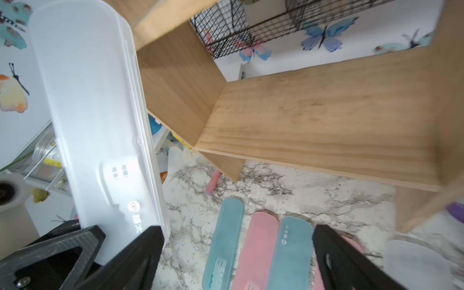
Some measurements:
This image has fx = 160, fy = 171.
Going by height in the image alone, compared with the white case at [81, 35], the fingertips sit lower.
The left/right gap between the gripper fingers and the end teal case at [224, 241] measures 30 millimeters to the left.
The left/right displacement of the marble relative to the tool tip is 254 millimeters to the right.
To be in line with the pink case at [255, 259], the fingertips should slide 47 millimeters to the right.
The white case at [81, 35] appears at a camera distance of 131 millimeters.
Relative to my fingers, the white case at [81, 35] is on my left.
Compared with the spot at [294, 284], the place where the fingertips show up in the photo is higher.
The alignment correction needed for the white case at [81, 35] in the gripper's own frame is 129 millimeters to the left and 102 millimeters up.
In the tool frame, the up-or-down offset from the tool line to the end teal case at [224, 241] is 339 millimeters down.
